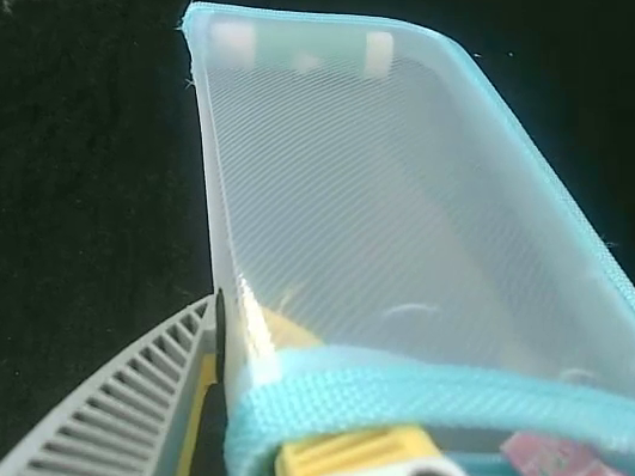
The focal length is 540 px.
<question>Okay, pixel column 48, row 38 versus pixel column 411, row 421: which one's closer to the camera?
Options: pixel column 48, row 38 | pixel column 411, row 421</question>
<answer>pixel column 411, row 421</answer>
<question>Which one is farther, camera-wise: pixel column 4, row 65 or pixel column 209, row 364?
Options: pixel column 4, row 65 | pixel column 209, row 364</question>
<answer>pixel column 4, row 65</answer>
<question>Is distance camera to pixel column 606, row 108 smaller than 56 cm?
Options: No | Yes</question>
<answer>Yes</answer>
<question>Can you measure pixel column 4, row 65 to pixel column 476, row 107?
Options: 40 cm | 10 cm | 20 cm | 79 cm</question>
<answer>20 cm</answer>
<question>depth of pixel column 71, row 55
Options: 22 cm | 11 cm</question>
<answer>22 cm</answer>
<question>does pixel column 476, row 107 sit further than 42 cm away from the lens
Options: Yes | No</question>
<answer>No</answer>
<question>Give an estimate of the distance between pixel column 209, row 364 and pixel column 71, row 55.
Options: 17 cm | 34 cm</question>
<answer>17 cm</answer>
